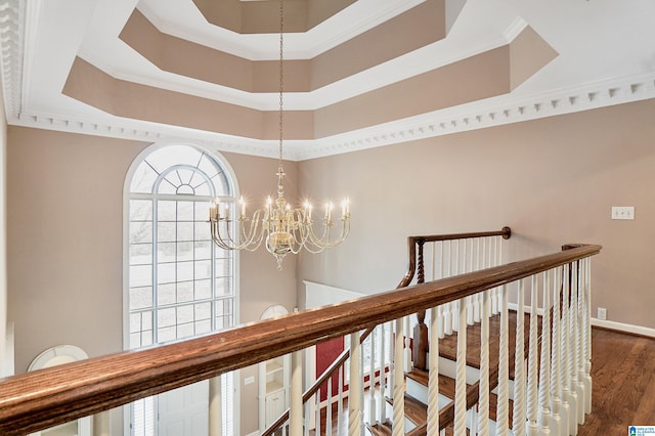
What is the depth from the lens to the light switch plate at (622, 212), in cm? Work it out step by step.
Edge pixels: (610, 213), (634, 213)
Real size parallel to the image plane ≈ 21.9 cm
Size in pixels = 634 − 610 = 24 px
Focal length ≈ 330 px
Distance = focal length × real size ÷ size in pixels = 330 × 21.9 ÷ 24 = 301.1 cm
